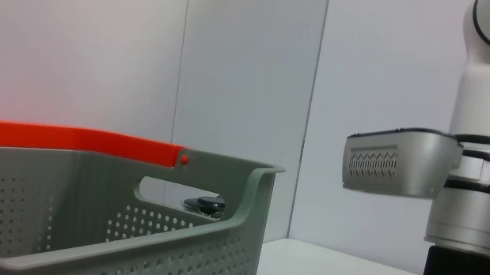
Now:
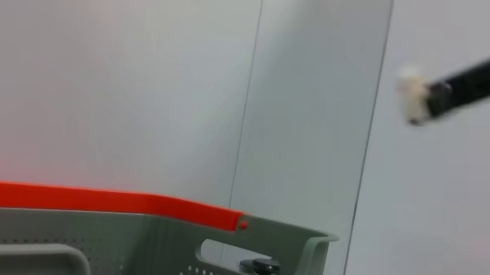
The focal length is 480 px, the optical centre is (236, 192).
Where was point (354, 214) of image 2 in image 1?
[301, 150]
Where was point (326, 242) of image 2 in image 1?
[272, 173]
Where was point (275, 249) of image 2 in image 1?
[218, 184]
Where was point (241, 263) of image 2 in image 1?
[186, 202]
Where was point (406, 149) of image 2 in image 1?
[353, 82]
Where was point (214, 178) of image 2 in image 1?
[152, 111]
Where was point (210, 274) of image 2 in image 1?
[151, 213]
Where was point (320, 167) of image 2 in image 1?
[267, 101]
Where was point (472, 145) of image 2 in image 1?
[418, 76]
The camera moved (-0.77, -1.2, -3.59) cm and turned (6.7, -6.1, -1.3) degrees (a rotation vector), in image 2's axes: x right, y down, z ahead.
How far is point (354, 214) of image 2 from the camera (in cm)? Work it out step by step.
In image 1: (301, 150)
Lens distortion: small
Without the rotation = (301, 150) rotated by (-6.7, 6.1, 1.3) degrees = (354, 208)
Disparity in y = 208 - 214 = -6 px, too small to triangulate
Depth ~ 99.2 cm
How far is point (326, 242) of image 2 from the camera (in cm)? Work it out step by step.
In image 1: (272, 173)
Lens distortion: small
Without the rotation = (272, 173) rotated by (-6.7, 6.1, 1.3) degrees = (324, 231)
Disparity in y = 231 - 242 = -11 px
Pixels from centre = 231 - 192 = 39 px
Depth = (focal length * move down - pixels from centre * move ahead) / disparity = (480 * (-1.2) - 39 * (-3.59)) / (-11) = (-576 - (-140.01)) / (-11) = -435.99 / (-11) = 39.6 cm
